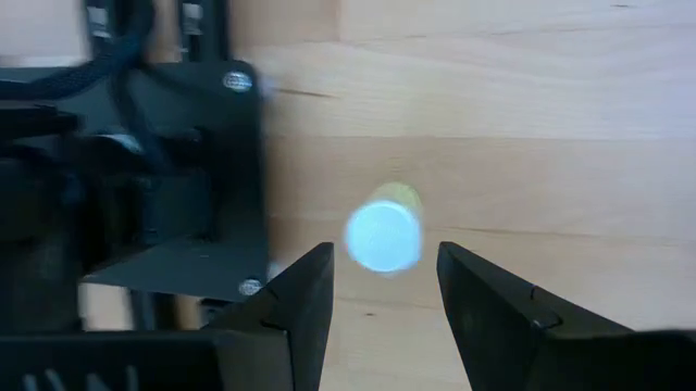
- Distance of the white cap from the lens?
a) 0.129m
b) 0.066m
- a)
